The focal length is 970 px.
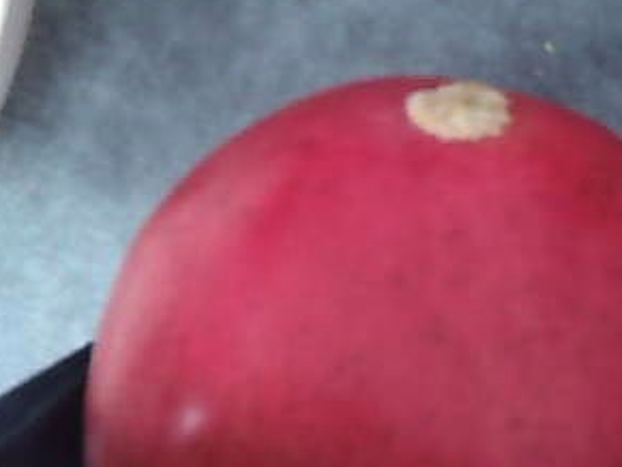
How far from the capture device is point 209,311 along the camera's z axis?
0.09 meters

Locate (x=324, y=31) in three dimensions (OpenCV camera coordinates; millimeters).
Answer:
(2, -31, 148)

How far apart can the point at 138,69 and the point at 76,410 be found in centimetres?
6.4

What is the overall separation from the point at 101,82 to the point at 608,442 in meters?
0.11

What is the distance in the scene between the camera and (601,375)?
0.08 m

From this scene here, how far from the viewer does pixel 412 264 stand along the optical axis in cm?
8.5

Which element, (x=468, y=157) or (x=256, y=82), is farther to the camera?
(x=256, y=82)

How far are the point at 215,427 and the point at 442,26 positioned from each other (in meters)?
0.08

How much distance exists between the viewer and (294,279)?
0.09m

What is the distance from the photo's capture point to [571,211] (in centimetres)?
8.9

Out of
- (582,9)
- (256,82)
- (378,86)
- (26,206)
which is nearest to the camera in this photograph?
(378,86)

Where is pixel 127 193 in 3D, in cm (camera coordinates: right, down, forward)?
(-3.1, -0.7, 16.8)

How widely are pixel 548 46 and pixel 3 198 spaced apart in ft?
0.32

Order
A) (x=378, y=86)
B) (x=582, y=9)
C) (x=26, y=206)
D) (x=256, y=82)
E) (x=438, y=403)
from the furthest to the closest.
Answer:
(x=26, y=206) → (x=256, y=82) → (x=582, y=9) → (x=378, y=86) → (x=438, y=403)

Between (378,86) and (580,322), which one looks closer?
(580,322)

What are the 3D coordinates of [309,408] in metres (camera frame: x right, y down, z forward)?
(0.000, 0.014, 0.082)

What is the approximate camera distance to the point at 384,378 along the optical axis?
81mm

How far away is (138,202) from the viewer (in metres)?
0.17

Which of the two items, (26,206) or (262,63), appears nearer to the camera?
(262,63)

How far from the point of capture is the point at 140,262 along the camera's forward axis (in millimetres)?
102

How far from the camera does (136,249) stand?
0.348ft

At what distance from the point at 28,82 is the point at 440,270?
0.11 m

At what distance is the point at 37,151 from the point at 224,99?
1.42 inches
